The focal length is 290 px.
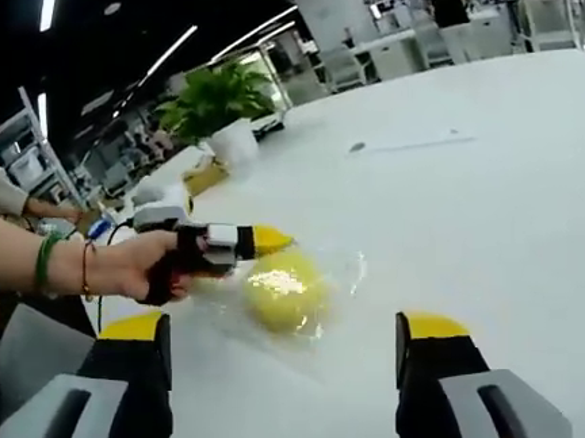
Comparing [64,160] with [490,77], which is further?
[64,160]

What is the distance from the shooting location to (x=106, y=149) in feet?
15.451

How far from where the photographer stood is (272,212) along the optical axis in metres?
0.519

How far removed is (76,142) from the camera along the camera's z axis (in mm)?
4357

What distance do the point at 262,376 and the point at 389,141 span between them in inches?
19.02

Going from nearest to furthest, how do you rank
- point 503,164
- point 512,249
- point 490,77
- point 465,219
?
point 512,249 < point 465,219 < point 503,164 < point 490,77

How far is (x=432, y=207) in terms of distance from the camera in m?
0.330

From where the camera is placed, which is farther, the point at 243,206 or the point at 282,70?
the point at 282,70

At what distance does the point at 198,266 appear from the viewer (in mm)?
304

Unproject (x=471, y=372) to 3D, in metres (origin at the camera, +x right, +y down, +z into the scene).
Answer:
(0.054, 0.047, 0.064)

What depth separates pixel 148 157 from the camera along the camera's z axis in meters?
5.133

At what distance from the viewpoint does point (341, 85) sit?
3.351m

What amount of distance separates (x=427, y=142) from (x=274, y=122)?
2.418 feet

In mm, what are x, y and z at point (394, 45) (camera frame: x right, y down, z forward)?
(1122, -1830, 2509)

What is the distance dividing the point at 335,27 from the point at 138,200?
5393 millimetres

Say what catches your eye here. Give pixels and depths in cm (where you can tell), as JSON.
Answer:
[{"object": "potted plant", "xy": [213, 99], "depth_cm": 76.5}, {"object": "clear plastic bag", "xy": [337, 275]}, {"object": "white table", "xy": [524, 183], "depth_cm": 26.8}, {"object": "yellow silicone block", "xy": [280, 288], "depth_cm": 28.4}]

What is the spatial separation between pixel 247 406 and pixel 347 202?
319 mm

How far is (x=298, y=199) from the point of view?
517 millimetres
